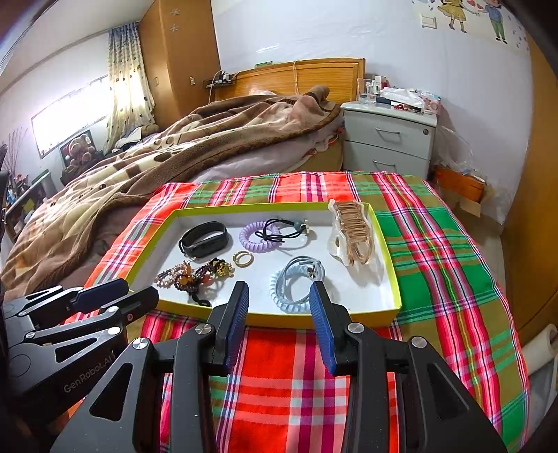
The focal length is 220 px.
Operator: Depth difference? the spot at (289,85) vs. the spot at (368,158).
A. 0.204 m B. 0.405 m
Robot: B
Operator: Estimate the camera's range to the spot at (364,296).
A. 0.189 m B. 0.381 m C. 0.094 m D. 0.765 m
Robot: A
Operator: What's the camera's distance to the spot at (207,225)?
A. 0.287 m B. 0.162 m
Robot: A
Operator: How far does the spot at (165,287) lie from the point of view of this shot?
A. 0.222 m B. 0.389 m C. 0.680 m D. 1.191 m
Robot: A
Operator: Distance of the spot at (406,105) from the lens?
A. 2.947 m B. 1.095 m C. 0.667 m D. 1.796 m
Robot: C
